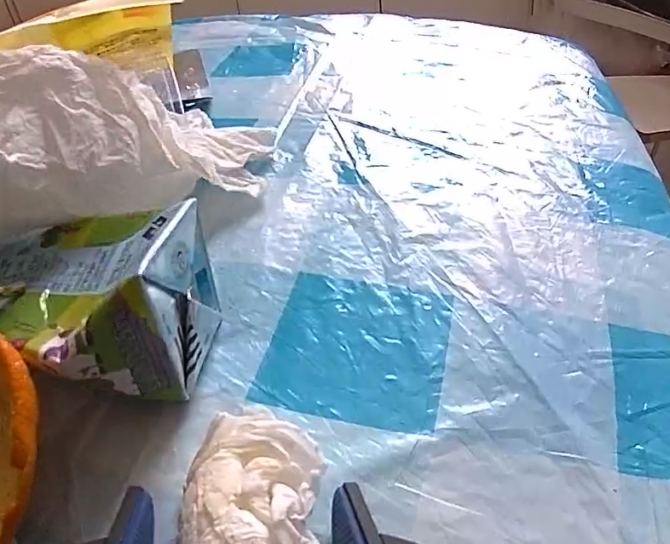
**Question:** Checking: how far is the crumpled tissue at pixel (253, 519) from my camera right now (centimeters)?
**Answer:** 10.3 centimeters

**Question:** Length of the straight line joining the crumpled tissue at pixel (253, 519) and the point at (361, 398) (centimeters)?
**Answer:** 5.3 centimeters

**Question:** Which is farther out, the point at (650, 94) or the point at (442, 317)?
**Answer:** the point at (650, 94)

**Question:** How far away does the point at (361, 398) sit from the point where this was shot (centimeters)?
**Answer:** 14.7 centimeters

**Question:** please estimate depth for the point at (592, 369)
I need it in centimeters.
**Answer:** 15.0 centimeters

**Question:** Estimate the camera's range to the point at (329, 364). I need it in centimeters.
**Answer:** 15.6 centimeters

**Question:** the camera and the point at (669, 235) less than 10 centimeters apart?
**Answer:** no

